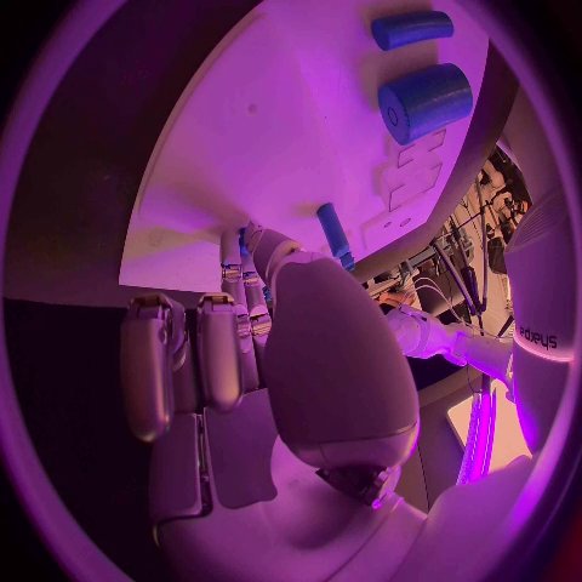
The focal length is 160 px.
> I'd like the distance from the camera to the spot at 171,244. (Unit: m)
0.127
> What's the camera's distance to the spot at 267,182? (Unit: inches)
4.3
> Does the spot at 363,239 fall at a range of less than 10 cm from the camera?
No
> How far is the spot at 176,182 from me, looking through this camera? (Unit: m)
0.079
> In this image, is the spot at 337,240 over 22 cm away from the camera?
No
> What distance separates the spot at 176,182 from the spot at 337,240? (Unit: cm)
12.3
